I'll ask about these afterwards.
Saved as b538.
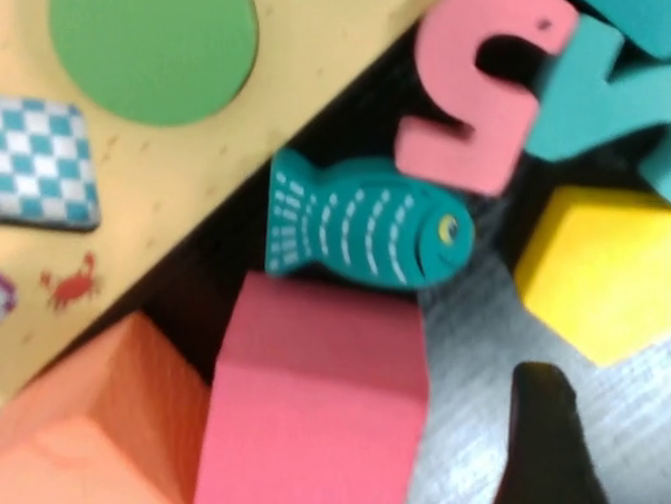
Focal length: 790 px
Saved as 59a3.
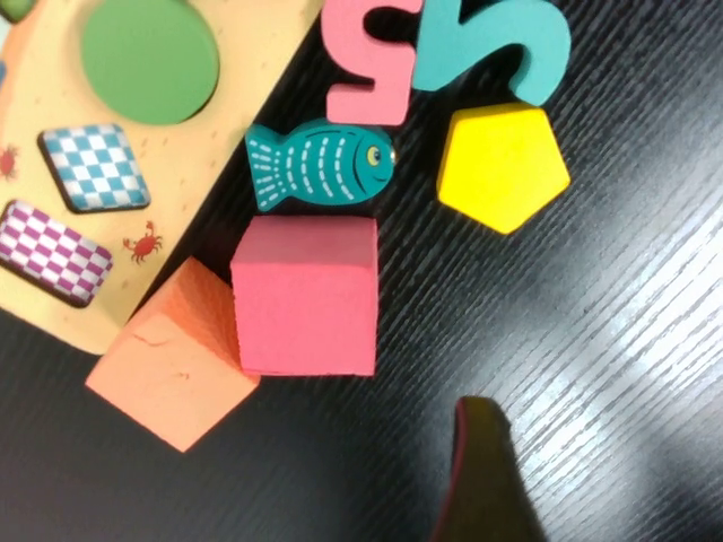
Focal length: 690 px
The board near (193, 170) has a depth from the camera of 195 mm.
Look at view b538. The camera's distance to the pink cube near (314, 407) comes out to 134 mm.
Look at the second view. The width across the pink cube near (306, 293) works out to 37 mm.
